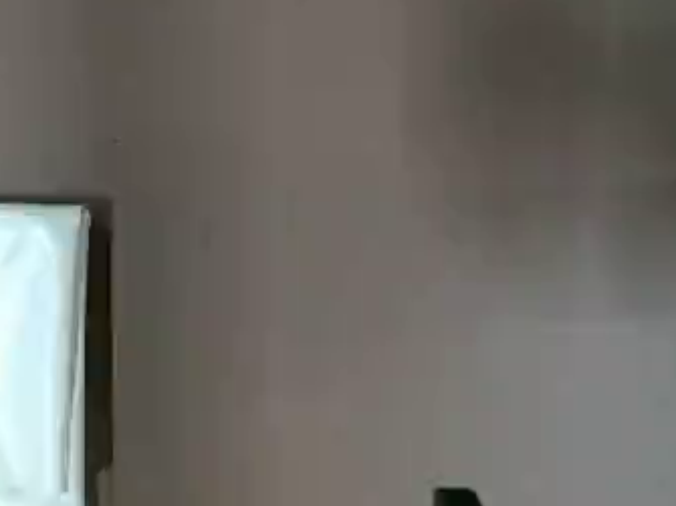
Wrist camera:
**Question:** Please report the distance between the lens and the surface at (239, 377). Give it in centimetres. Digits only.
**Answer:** 59.0

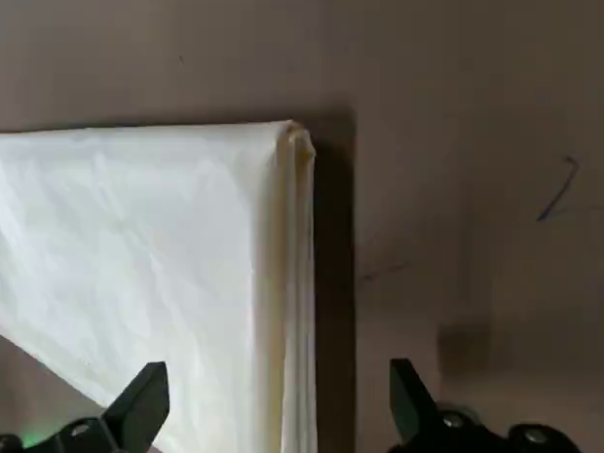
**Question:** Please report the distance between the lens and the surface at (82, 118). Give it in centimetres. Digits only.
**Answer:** 25.9

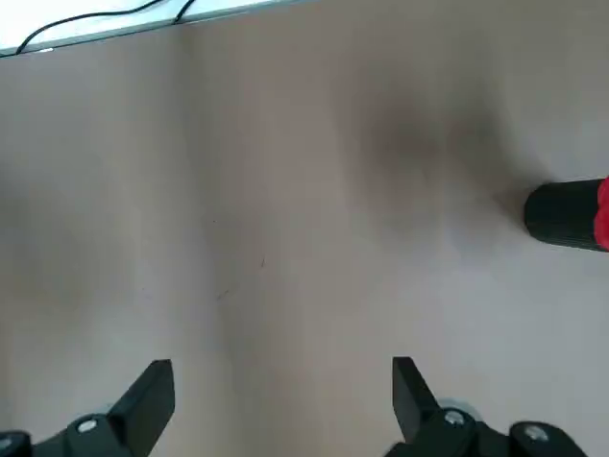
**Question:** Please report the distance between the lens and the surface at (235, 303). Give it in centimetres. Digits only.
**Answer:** 58.3

